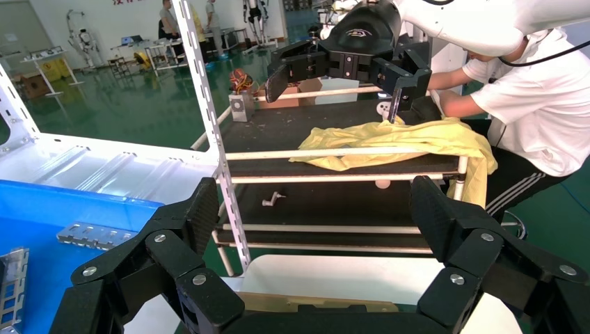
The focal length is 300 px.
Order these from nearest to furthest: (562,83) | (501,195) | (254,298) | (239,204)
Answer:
(254,298), (562,83), (501,195), (239,204)

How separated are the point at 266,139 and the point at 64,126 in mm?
3381

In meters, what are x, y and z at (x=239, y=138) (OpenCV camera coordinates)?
(-0.279, -0.162, 1.509)

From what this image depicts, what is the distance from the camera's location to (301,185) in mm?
1729

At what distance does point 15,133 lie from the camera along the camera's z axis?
0.72m

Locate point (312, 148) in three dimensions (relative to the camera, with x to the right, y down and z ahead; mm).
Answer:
(67, -91, 1255)

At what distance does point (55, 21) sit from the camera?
535.9 cm

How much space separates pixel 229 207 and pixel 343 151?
1.770 feet

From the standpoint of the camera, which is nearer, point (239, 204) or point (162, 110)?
point (239, 204)

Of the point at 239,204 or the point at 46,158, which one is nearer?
the point at 46,158

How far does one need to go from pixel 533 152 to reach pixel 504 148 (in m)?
0.09

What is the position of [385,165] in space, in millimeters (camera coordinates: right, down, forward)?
(336, -20, 1130)

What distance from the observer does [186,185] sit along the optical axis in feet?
2.05

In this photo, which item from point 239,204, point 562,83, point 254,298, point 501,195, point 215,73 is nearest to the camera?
point 254,298

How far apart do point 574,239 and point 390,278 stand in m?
1.52

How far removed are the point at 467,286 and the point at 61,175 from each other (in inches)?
30.89

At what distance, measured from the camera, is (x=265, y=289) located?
2.418ft

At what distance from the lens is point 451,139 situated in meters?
1.02

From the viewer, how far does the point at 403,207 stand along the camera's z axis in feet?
4.88

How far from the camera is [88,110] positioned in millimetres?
3957

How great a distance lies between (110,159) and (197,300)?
2.430 feet

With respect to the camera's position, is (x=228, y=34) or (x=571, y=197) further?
(x=228, y=34)

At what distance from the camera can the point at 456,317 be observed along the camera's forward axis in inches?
2.82
